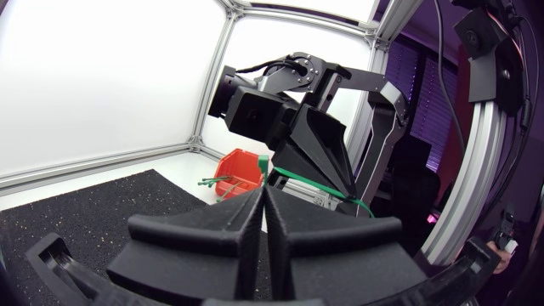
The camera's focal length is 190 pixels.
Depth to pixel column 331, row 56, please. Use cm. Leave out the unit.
74.9
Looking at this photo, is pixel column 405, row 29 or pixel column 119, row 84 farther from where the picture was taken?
pixel column 405, row 29
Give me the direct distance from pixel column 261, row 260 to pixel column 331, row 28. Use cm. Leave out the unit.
90.0
